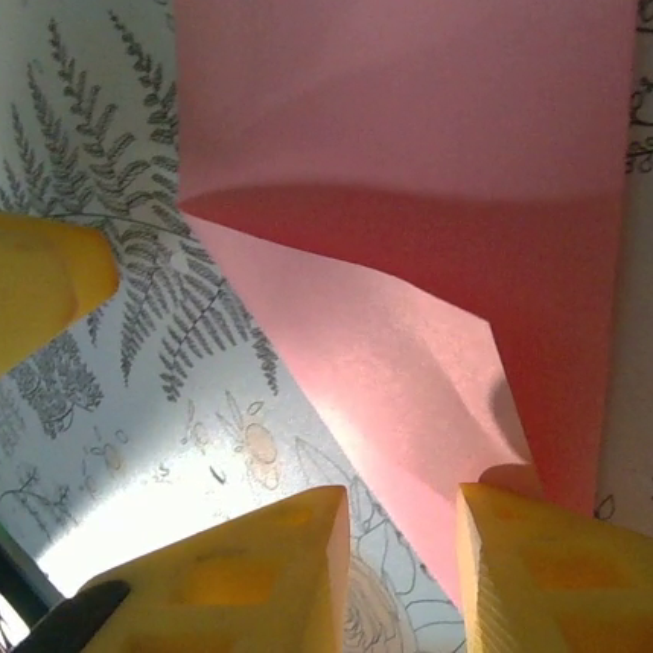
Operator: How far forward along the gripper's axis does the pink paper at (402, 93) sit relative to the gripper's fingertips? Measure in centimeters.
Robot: about 3.3 centimeters
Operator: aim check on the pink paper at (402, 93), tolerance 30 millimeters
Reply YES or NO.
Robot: NO
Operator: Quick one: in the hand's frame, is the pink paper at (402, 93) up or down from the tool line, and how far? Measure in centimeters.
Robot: 5.9 centimeters up
